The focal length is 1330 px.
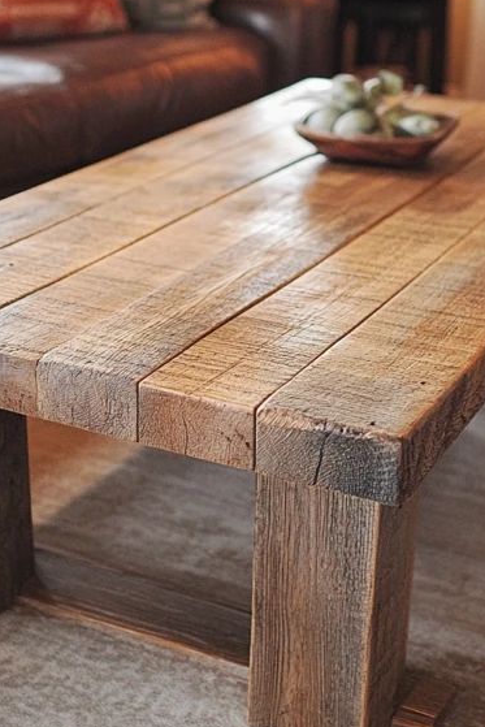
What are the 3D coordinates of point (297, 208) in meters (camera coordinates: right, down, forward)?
(0.09, -0.24, 2.08)

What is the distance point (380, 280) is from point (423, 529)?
0.55 metres

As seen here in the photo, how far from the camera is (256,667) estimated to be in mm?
1635

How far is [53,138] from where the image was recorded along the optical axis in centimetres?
289

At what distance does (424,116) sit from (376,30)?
2094 millimetres

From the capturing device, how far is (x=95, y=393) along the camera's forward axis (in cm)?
147

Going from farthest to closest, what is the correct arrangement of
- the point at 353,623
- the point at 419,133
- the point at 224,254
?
1. the point at 419,133
2. the point at 224,254
3. the point at 353,623

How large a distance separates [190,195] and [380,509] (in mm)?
801

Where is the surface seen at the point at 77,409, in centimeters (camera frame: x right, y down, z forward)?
(-18, 5, 149)

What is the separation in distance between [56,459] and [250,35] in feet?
5.75

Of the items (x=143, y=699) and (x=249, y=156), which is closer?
(x=143, y=699)

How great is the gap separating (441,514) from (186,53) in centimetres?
163

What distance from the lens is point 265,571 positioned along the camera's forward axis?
1580mm

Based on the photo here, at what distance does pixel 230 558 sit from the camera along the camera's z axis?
206 centimetres

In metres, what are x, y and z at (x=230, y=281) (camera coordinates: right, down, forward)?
(-0.02, -0.11, 1.75)

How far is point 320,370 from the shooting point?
4.87 feet

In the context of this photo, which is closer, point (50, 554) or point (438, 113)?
point (50, 554)

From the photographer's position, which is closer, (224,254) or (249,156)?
(224,254)

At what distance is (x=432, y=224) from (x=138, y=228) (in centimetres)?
45

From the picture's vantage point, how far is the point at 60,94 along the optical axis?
294 cm

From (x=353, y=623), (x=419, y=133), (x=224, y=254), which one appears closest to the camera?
(x=353, y=623)

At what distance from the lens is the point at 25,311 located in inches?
63.7

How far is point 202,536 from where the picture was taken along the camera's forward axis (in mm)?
2118
